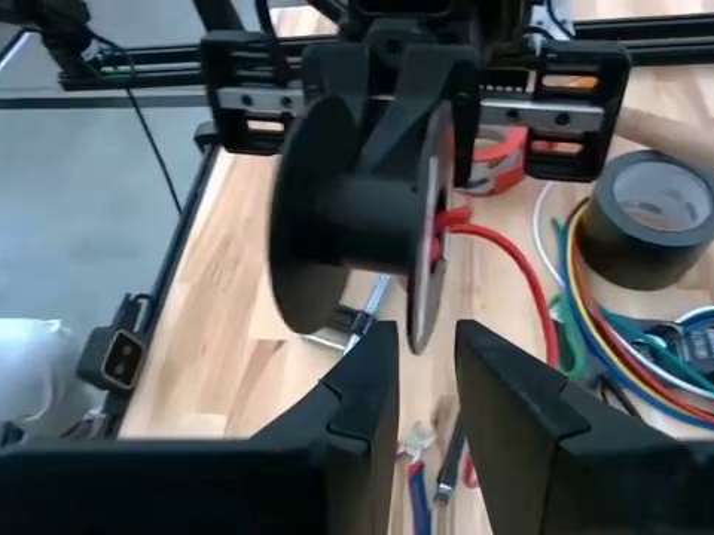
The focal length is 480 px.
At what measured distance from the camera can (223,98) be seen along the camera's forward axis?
0.228 metres

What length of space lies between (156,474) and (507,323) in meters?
0.428

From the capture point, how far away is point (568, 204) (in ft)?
1.614

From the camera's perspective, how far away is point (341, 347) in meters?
0.439

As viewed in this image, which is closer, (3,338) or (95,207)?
(3,338)

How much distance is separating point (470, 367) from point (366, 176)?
68 mm

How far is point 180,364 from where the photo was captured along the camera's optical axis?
1.519ft

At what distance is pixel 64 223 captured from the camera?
1676mm

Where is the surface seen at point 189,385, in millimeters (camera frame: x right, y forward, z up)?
(-153, 449, -109)

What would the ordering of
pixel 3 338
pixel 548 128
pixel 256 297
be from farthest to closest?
1. pixel 3 338
2. pixel 256 297
3. pixel 548 128

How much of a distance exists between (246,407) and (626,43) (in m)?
0.625

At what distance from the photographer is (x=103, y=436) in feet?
1.435

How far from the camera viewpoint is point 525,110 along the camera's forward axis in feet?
0.638

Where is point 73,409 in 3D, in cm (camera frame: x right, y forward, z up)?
(-41.1, 71.6, -20.7)

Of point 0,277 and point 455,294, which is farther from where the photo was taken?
point 0,277

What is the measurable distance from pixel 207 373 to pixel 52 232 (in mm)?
1511

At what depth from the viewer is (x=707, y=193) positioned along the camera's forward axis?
15.43 inches

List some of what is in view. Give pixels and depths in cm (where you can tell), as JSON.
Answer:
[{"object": "red cord", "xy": [531, 278]}, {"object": "wooden handle", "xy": [690, 141], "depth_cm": 37.5}, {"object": "spool", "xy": [424, 208], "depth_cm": 12.8}]
